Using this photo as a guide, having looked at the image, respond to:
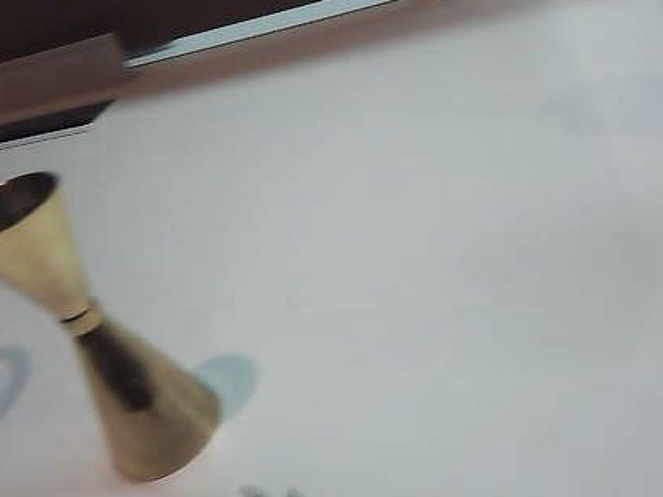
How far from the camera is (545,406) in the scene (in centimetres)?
26.2

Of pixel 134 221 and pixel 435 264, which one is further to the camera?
pixel 134 221

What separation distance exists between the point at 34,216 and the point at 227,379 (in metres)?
0.128

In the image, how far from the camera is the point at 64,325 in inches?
11.01

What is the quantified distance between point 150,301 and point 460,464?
0.729 feet

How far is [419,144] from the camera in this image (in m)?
0.449

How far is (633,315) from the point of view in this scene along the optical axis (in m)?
0.281

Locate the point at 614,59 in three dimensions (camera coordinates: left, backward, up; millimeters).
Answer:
(-176, -449, 118)

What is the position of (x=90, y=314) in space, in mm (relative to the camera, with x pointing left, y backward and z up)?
(92, -279, -25)

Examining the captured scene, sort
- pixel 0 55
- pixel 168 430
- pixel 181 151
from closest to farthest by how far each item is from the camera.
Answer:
pixel 168 430 < pixel 181 151 < pixel 0 55

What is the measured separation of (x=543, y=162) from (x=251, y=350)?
18.3 cm

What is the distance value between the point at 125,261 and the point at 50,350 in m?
0.076

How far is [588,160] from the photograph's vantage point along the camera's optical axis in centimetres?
37.3

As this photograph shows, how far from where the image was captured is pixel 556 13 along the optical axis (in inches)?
21.07

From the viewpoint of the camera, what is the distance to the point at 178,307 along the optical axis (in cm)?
39.9

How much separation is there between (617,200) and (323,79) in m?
0.316

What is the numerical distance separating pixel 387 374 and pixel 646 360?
100 millimetres

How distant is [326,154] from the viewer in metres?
0.484

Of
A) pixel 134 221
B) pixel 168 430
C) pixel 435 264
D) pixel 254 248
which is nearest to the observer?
pixel 168 430

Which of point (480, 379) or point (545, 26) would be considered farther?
point (545, 26)

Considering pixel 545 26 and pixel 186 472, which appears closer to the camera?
pixel 186 472

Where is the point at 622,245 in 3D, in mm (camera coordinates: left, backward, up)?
(-126, -314, 1)

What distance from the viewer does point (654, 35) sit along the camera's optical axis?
45.6 cm
